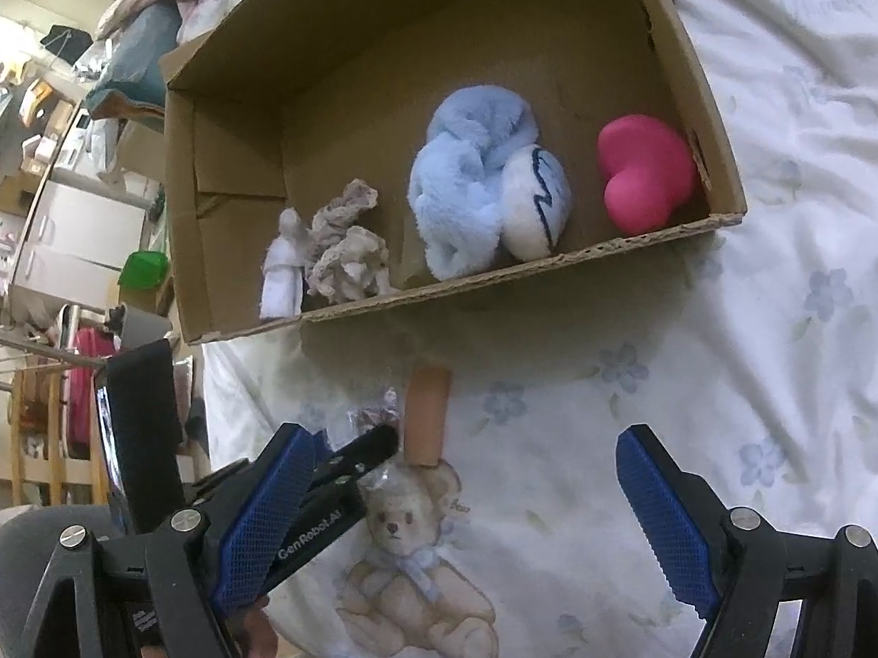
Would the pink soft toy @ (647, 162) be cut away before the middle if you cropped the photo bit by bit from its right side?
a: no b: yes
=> b: yes
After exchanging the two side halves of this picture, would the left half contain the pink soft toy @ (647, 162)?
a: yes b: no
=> a: yes
